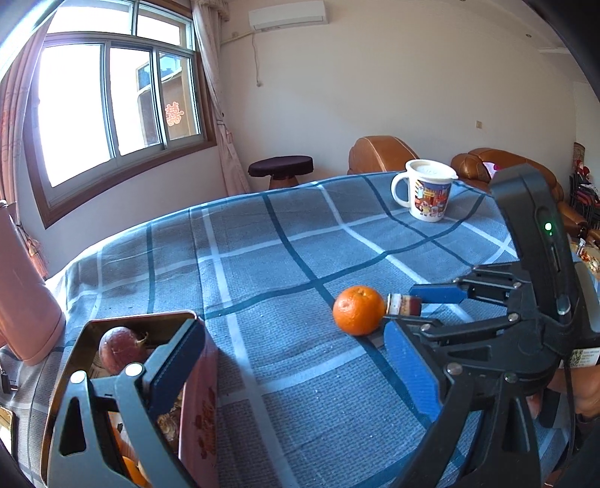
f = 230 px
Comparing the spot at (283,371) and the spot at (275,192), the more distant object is the spot at (275,192).
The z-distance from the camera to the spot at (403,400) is 13.3 centimeters.
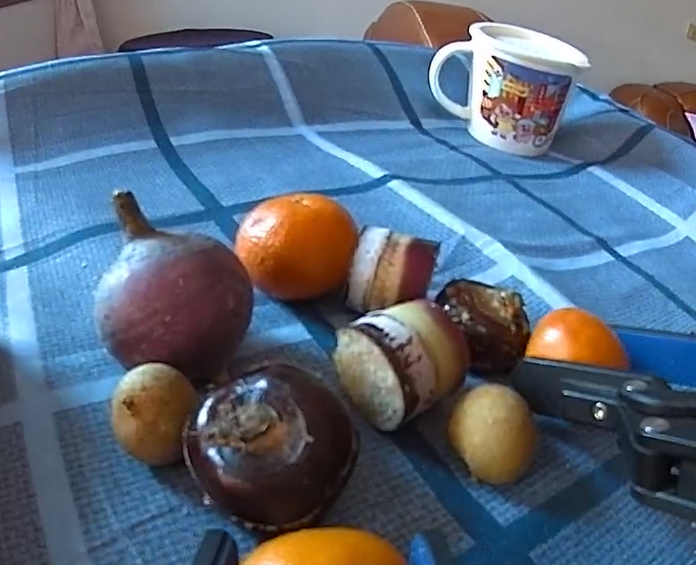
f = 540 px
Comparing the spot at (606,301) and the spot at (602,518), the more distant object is the spot at (606,301).
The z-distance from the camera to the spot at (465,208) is 30.5 centimeters.
